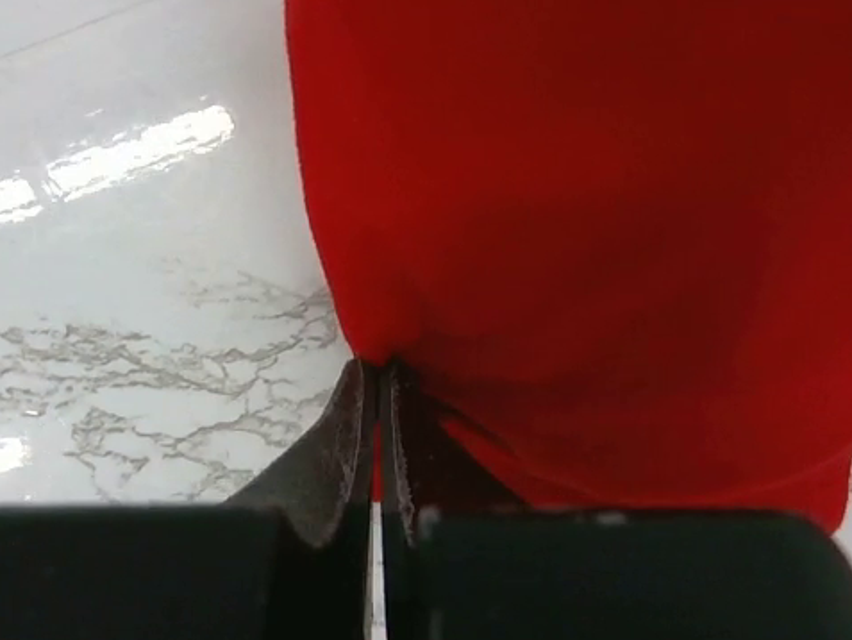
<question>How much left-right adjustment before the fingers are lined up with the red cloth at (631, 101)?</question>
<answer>0.047 m right</answer>
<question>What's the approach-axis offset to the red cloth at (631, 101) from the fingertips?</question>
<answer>0.027 m</answer>
